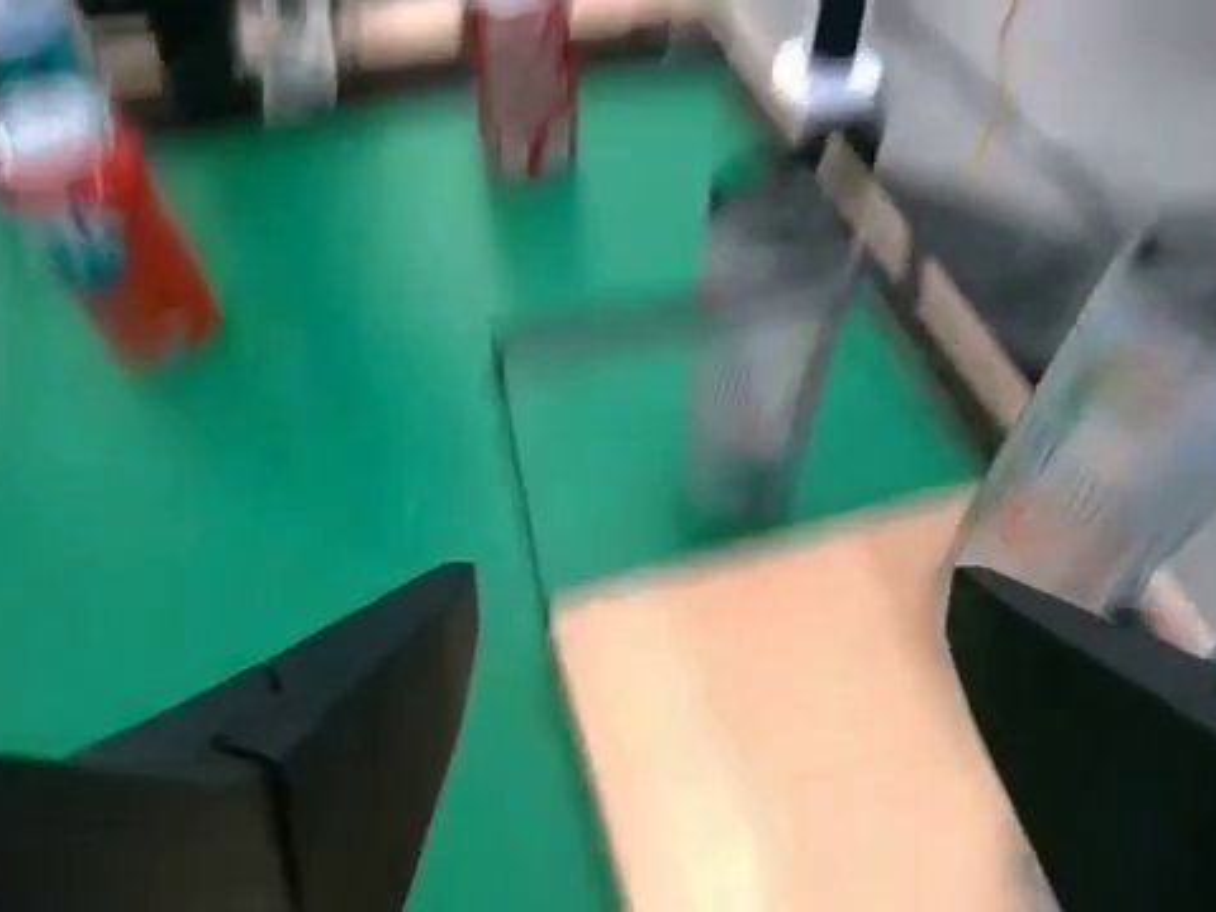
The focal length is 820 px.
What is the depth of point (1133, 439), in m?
0.198
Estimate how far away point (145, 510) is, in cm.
37.7
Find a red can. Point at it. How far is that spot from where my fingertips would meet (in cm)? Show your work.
Where the fingertips would meet: pixel (723, 602), depth ≈ 10.9 cm
Red can: pixel (515, 100), depth ≈ 49.3 cm
Forward = object depth − fingertip depth = 49.3 − 10.9 = 38.4 cm
Right of the fingertips ≈ -8.8 cm
Down from the fingertips ≈ -23.8 cm
Total distance = √(forward² + right² + down²) = √(38.4² + (-8.8)² + (-23.8)²) = 46.0 cm
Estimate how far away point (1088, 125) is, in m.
2.101
